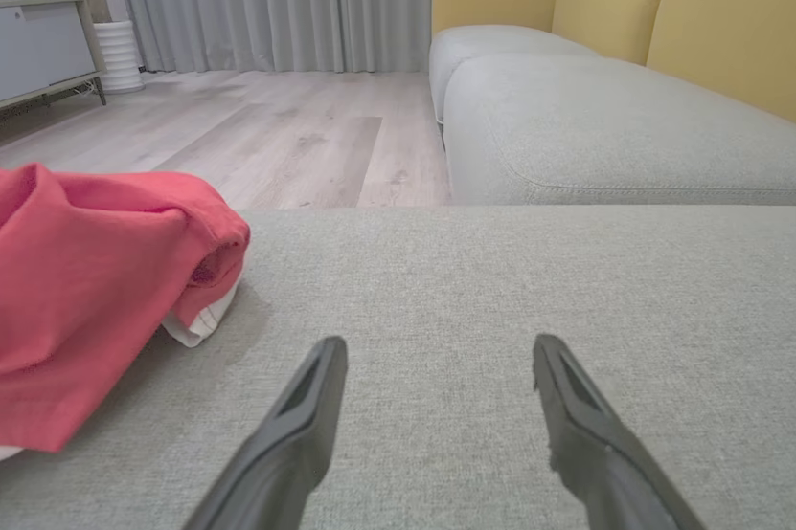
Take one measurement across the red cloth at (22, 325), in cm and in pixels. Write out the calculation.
Physical size ~ 10.0 cm
Opposite edges: (10, 444), (39, 164)
Size in the image = sqrt((39 - 10)**2 + (444 - 164)**2) = 281 px
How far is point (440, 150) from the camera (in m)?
1.739
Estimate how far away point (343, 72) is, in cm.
327.6
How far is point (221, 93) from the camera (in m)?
2.636
